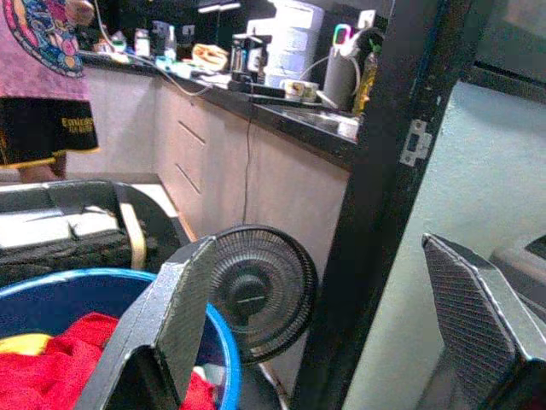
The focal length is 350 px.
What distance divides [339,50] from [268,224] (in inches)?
31.05

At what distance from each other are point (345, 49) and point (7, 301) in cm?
127.3

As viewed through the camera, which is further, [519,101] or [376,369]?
[376,369]

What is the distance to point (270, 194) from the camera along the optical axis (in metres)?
0.963

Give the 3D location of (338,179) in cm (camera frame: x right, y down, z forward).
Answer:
(12.6, -4.9, 71.6)

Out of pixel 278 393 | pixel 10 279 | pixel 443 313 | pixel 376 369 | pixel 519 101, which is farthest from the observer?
pixel 278 393

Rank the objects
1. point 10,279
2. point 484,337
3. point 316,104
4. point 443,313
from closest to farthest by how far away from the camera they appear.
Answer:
point 484,337
point 443,313
point 10,279
point 316,104

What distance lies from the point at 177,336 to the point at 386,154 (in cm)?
49.7

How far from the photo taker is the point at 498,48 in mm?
474

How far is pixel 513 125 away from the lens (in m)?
0.530

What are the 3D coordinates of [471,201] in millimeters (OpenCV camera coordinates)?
(312, -4, 557)

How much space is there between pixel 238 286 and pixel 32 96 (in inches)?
37.81

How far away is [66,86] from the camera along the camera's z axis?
1194 mm

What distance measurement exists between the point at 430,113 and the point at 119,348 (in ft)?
1.599

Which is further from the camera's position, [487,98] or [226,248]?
[226,248]

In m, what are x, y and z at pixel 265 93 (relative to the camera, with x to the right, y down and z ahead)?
(-0.036, -0.358, 1.133)

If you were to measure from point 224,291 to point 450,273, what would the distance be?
0.713 m

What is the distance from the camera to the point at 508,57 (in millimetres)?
492

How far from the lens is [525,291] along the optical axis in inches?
17.45

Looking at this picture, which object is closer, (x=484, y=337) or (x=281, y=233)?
(x=484, y=337)

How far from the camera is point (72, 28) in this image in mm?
1186

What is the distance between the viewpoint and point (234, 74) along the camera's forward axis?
43.86 inches

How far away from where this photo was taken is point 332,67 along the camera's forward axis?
1.381 metres
